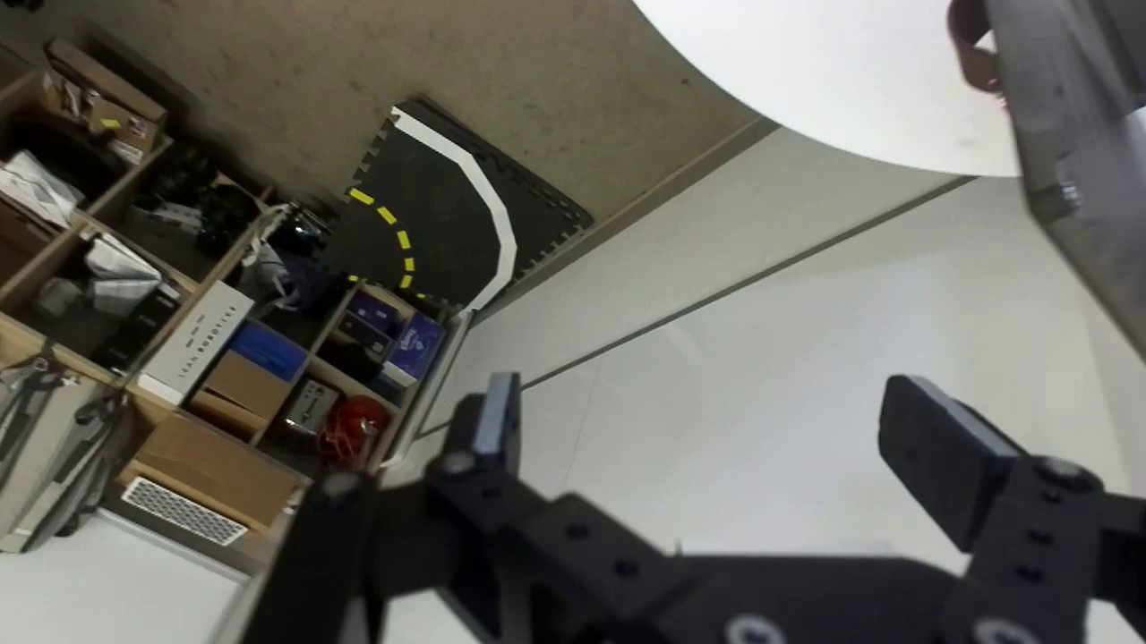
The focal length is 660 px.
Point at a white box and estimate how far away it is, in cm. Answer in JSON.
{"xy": [197, 343], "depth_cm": 204.9}
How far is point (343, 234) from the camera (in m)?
2.343
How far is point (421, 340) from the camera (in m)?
2.561
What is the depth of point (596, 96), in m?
1.696
